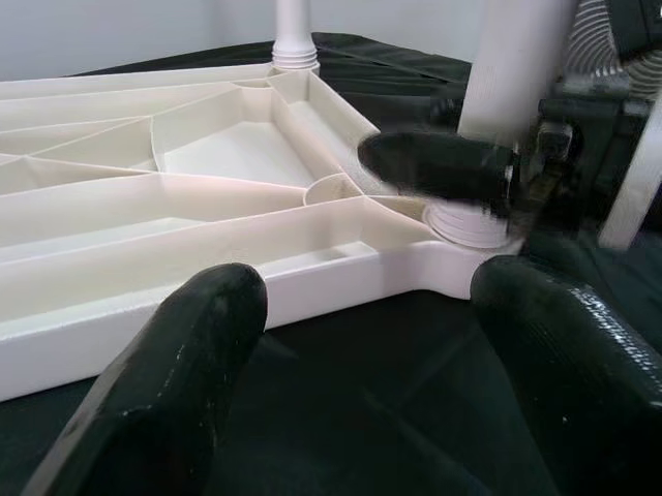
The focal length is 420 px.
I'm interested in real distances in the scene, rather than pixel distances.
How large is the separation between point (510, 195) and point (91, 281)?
162 millimetres

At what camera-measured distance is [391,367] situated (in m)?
0.178

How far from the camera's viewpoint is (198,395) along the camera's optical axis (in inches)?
2.43

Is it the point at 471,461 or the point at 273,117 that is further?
the point at 273,117

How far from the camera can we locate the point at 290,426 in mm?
156

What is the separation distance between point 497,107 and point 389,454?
12.6 cm

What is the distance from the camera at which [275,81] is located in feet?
1.102

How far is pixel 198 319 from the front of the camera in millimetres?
69

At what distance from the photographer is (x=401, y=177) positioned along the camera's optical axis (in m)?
0.149

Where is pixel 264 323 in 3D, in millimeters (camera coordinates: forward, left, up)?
(102, 17, -19)

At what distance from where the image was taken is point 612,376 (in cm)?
5.9

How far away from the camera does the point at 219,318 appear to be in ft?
0.241

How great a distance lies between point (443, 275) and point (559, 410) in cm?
13.0

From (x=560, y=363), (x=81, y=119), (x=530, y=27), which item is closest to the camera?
(x=560, y=363)

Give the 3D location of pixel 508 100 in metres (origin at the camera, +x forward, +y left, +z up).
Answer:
(0.141, -0.058, 0.049)

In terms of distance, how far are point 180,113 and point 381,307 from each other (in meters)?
0.198

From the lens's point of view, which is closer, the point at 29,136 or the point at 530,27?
the point at 530,27

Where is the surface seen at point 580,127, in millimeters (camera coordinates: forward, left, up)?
(134, -78, 38)

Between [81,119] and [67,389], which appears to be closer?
[67,389]

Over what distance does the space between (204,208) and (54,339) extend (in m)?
0.097

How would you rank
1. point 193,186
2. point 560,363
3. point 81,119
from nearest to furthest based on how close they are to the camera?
1. point 560,363
2. point 193,186
3. point 81,119

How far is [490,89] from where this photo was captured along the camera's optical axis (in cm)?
14.3
